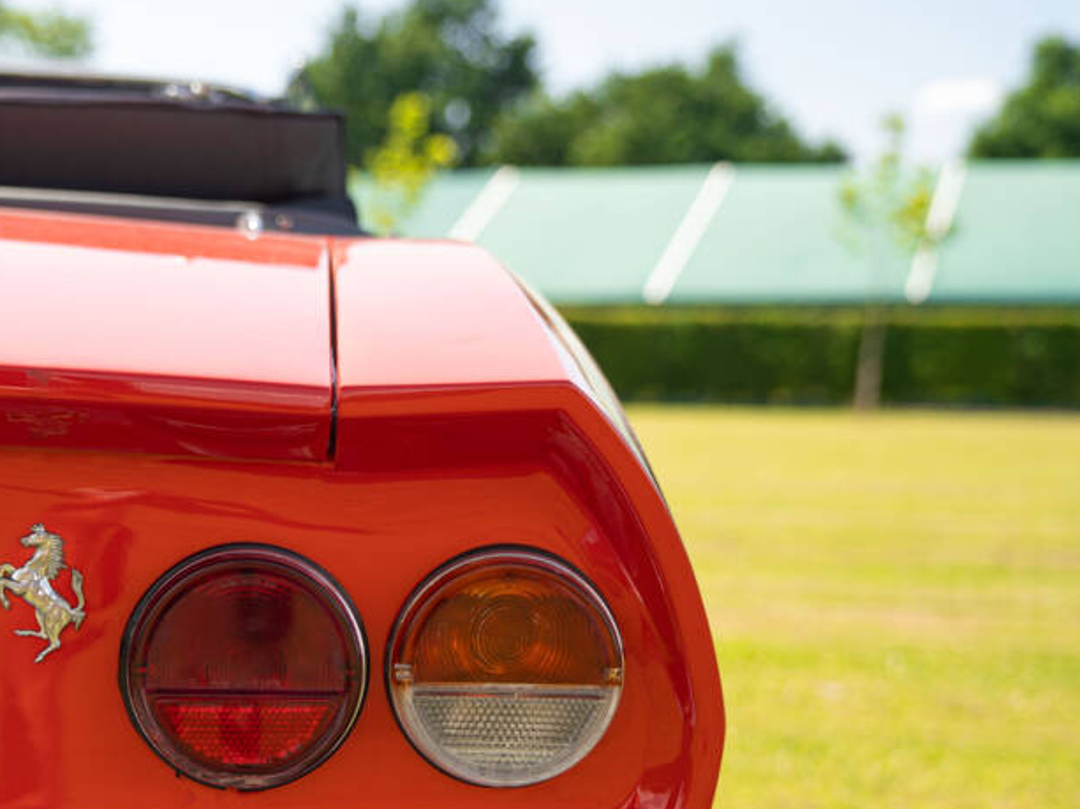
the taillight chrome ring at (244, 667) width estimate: 12 cm
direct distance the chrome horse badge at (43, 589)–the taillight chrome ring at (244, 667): 10 cm
